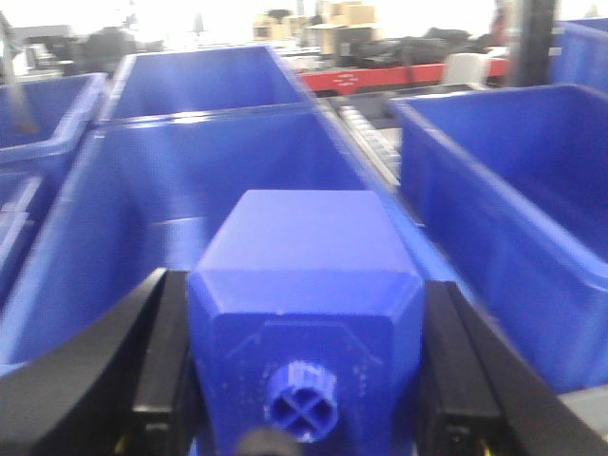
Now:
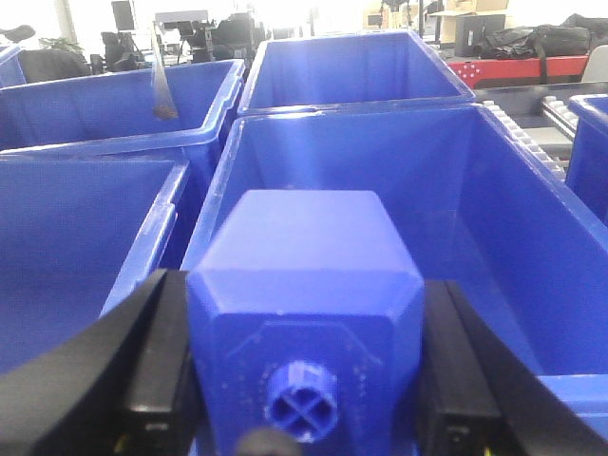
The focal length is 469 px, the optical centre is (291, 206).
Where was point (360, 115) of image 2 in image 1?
[215, 122]
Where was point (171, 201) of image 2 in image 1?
[23, 210]
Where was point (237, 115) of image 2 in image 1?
[97, 126]
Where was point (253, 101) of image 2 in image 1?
[117, 112]
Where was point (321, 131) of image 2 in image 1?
[180, 138]
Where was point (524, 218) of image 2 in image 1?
hidden
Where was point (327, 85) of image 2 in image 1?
[199, 96]
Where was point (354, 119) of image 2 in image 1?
[210, 125]
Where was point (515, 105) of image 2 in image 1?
[370, 109]
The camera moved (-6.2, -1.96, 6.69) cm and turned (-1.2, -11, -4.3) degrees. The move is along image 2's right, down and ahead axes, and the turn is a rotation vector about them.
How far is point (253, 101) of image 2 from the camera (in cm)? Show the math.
Match in image 1: (117, 112)
Lens distortion: small
Without the rotation = (117, 112) rotated by (1.2, 11, 4.3) degrees = (221, 98)
Shift in x = 221 - 253 = -32 px
Pixels from centre = 221 - 291 = -70 px
Depth = (focal length * move right - pixels from centre * move ahead) / shift = (469 * (-6.2) - (-70) * 6.69) / (-32) = (-2907.8 - (-468.3)) / (-32) = -2439.5 / (-32) = 76.2 cm
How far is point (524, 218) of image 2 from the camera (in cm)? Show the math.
Match in image 1: hidden, so can't triangulate
Estimated depth ≈ 50.2 cm
